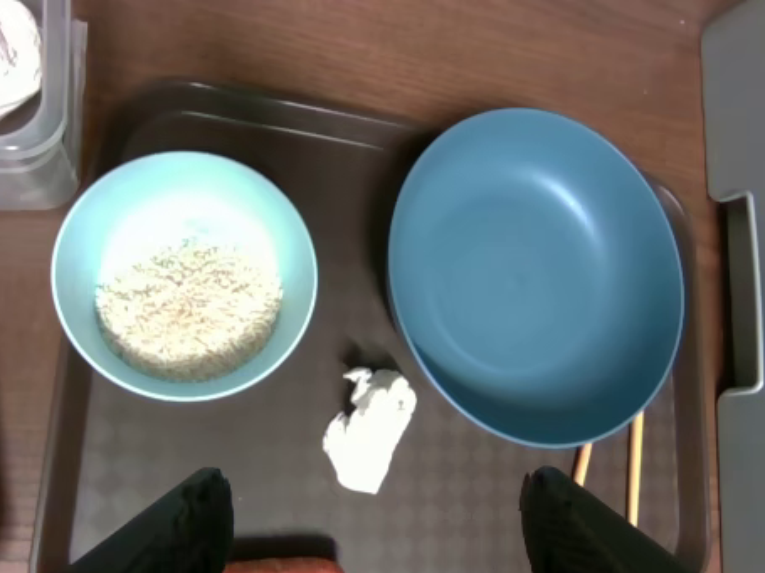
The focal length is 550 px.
jaw tips to the bowl at (177, 195) forward along the tool axis (inches): 8.3
the bowl at (177, 195) left or right of hand: left
